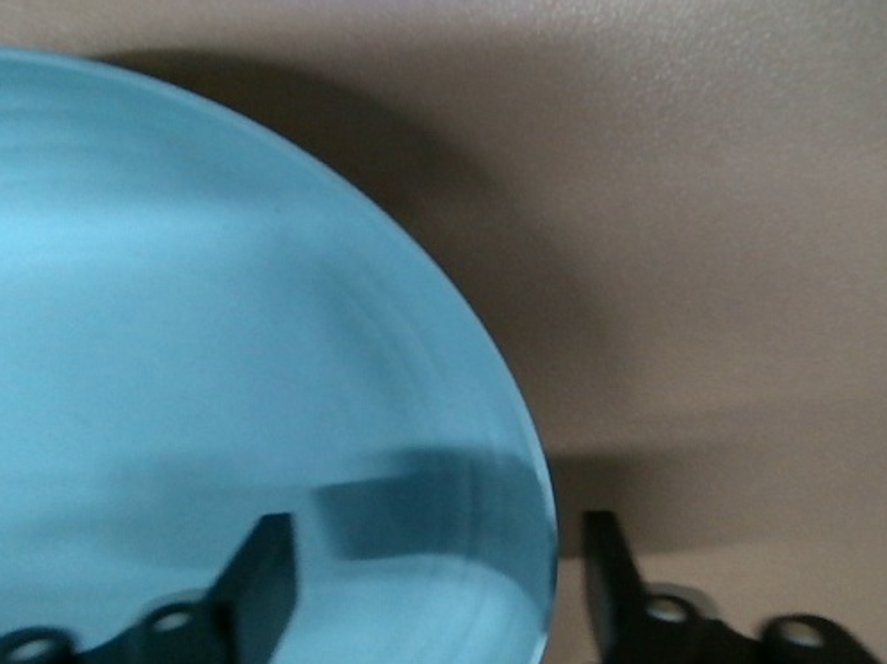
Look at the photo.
Question: Current distance from fingertips to the blue plate at column 179, row 337? [centimetres] Tell me briefly.
Answer: Around 7.5 cm, I'd say.

